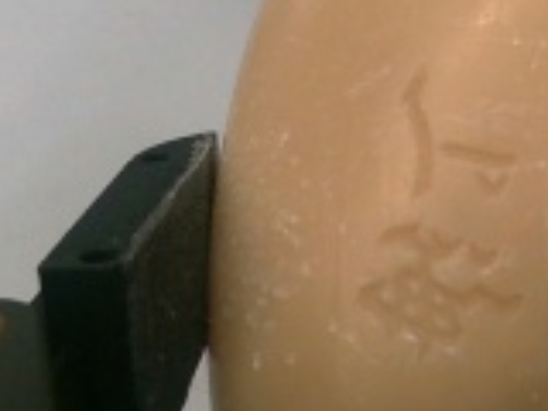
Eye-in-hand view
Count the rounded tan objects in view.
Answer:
There is one rounded tan object.
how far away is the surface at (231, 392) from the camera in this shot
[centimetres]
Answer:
Maybe 8.7 cm.
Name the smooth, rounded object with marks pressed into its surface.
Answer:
a bar of soap
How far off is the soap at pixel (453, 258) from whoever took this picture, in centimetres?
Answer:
I'd say 7.5 cm.
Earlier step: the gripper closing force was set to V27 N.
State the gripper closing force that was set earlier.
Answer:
V27 N
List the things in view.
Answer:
a bar of soap and a gripper finger
